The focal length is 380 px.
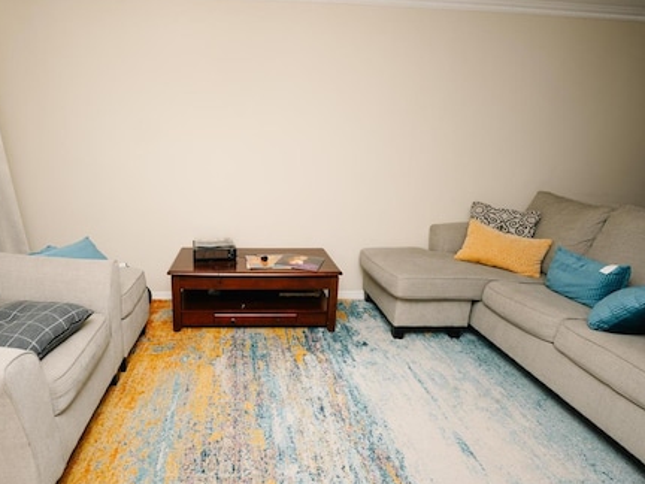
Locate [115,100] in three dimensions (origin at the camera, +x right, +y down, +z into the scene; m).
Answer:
(-1.58, -1.07, 2.72)

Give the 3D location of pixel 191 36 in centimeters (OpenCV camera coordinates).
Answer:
(-98, -151, 275)

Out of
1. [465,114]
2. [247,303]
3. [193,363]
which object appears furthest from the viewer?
[465,114]

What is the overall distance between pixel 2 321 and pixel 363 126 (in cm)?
273

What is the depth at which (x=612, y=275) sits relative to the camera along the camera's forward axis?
2361mm

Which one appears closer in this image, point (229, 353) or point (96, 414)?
point (96, 414)

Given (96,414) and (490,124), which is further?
(490,124)

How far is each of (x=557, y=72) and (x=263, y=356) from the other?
3.22m

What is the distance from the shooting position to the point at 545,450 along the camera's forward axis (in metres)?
1.89

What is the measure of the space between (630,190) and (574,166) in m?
0.63

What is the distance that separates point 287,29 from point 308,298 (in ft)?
6.65

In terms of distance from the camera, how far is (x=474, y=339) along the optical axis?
114 inches

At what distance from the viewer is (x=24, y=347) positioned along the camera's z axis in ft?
4.20

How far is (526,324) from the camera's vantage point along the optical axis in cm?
236

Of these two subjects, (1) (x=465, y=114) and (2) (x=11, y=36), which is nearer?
(2) (x=11, y=36)

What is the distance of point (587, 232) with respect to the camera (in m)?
2.91

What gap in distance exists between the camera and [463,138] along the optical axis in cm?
339

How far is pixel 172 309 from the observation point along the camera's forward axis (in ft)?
8.87

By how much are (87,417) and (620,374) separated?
2.32 metres

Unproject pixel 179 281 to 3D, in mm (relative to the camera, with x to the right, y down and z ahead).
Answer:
(-989, 272, 2476)

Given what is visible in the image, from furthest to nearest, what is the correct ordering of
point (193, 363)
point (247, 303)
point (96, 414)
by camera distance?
point (247, 303), point (193, 363), point (96, 414)

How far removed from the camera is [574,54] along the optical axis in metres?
3.45

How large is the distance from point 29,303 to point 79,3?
225cm
